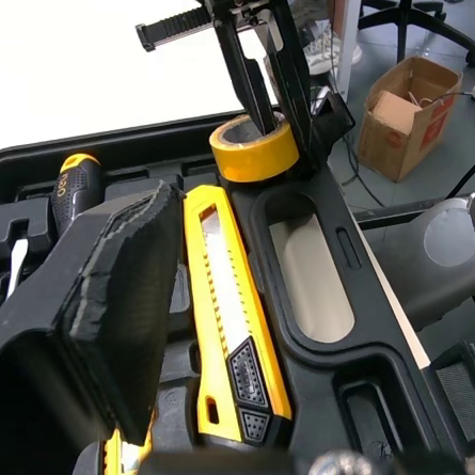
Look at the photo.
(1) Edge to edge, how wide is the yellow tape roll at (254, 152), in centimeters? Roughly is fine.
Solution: 4
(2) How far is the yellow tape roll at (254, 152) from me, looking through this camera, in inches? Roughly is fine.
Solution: 8
